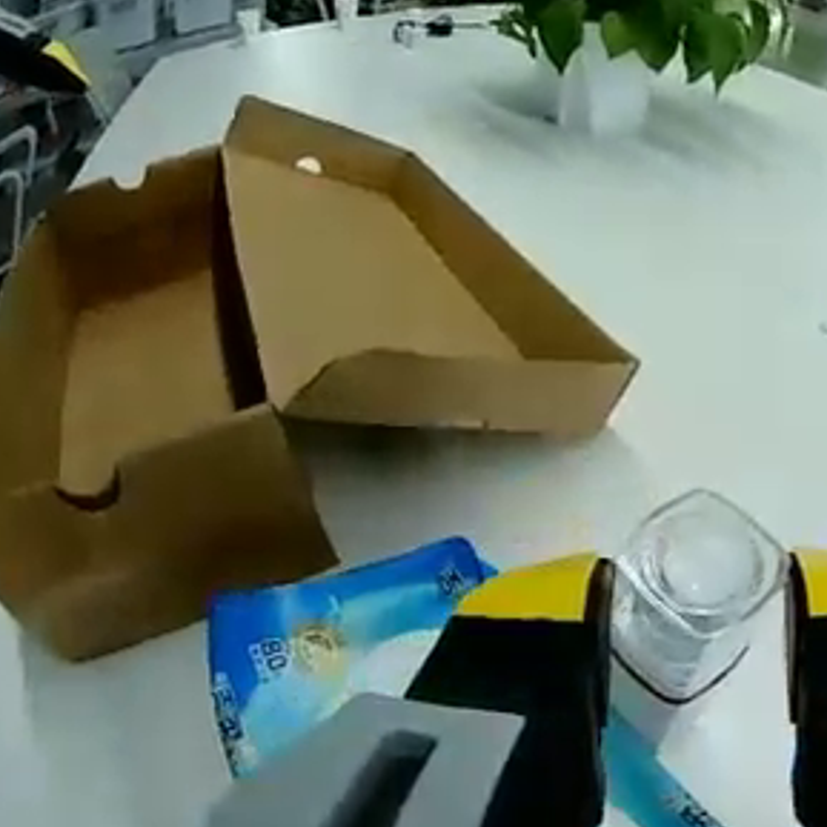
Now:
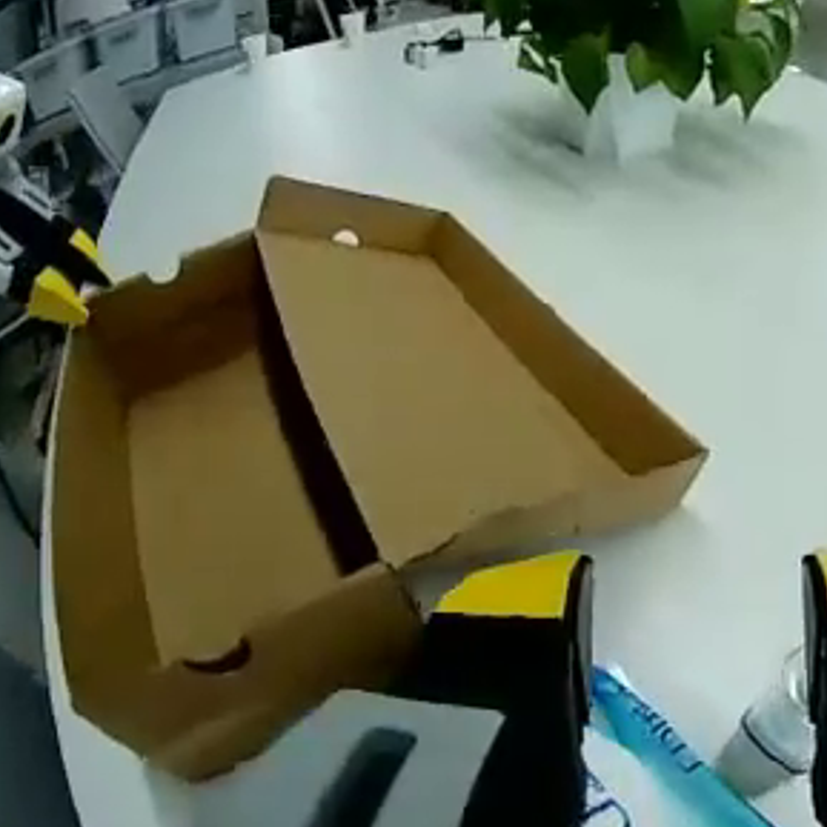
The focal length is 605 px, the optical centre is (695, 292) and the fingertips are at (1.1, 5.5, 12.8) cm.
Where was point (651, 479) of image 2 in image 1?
[562, 373]
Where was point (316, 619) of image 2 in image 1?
[196, 459]
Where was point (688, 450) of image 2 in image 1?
[613, 356]
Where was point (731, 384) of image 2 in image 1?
[682, 327]
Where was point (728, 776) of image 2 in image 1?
[634, 723]
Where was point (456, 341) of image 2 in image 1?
[405, 268]
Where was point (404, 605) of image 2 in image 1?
[291, 460]
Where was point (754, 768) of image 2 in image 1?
[631, 699]
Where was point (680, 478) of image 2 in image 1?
[606, 389]
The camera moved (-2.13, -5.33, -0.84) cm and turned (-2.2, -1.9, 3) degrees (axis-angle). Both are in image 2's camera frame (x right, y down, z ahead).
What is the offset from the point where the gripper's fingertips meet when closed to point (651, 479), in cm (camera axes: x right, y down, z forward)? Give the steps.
Same point in image 1: (562, 373)
Lens distortion: small
With the camera's turn undone = (562, 373) rotated by (2.2, 1.9, -3) degrees = (587, 355)
Shift in y = 355 - 479 = -124 px
Pixels from centre = 355 - 292 = 63 px
Depth = (focal length * move down - pixels from centre * move ahead) / shift = (605 * (-5.33) - 63 * (-0.84)) / (-124) = (-3224.65 - (-52.92)) / (-124) = -3171.73 / (-124) = 25.6 cm
Right of the camera ~ -1.9 cm
Down from the camera ~ 8.2 cm
Offset = (right, down, depth) - fingertips = (-1.9, 8.2, 25.6) - (1.1, 5.5, 12.8) = (-3.0, 2.7, 12.8) cm
Would closing now pinch that exact spot? no
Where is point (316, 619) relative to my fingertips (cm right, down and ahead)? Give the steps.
Same point in image 1: (196, 459)
Lens distortion: too large to triangulate
Depth by eye ~ 14.9 cm
Right of the camera ~ -12.6 cm
Down from the camera ~ 10.9 cm
Offset = (right, down, depth) - fingertips = (-12.6, 10.9, 14.9) - (1.1, 5.5, 12.8) = (-13.7, 5.4, 2.1) cm
Would closing now pinch that exact spot? no
